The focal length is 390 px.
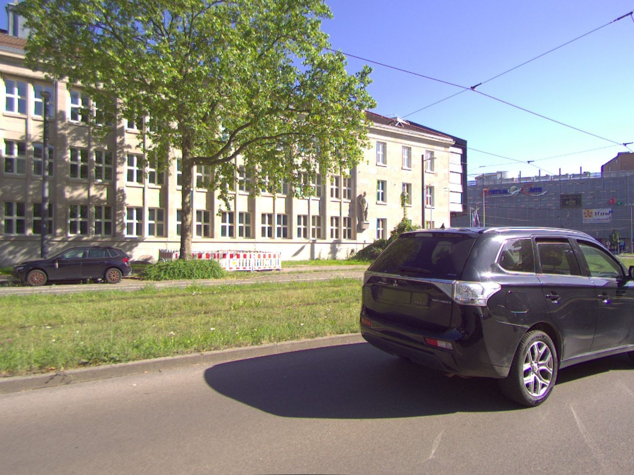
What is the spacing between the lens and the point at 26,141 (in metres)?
23.0

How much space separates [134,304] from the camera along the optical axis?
7705 millimetres

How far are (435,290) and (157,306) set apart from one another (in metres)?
6.01

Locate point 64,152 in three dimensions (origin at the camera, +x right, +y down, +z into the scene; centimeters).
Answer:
(-1580, -511, 2398)

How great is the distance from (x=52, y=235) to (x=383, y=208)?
87.7ft

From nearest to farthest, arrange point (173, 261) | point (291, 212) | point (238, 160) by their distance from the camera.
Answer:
point (173, 261) → point (238, 160) → point (291, 212)

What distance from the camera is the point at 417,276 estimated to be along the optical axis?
3236 millimetres

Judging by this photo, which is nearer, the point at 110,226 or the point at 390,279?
the point at 390,279

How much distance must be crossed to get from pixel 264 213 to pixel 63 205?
13.8 meters

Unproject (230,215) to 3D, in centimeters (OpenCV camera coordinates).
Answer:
(-799, -195, 3557)

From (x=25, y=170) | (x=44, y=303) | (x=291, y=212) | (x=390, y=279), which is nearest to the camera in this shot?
(x=390, y=279)

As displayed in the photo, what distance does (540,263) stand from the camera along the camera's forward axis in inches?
163

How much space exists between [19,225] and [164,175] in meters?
11.1

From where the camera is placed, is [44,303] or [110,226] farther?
[110,226]

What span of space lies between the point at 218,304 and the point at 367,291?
17.6 ft

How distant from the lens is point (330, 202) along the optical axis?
114 ft

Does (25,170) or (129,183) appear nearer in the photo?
(25,170)

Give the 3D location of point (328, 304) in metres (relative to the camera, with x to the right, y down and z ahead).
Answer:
(0.24, 1.34, 8.04)

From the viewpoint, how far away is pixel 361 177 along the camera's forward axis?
3621 centimetres

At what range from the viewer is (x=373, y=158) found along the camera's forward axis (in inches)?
1459

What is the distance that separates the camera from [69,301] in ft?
27.7

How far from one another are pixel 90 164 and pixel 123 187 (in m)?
2.31

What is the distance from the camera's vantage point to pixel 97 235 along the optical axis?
2461cm
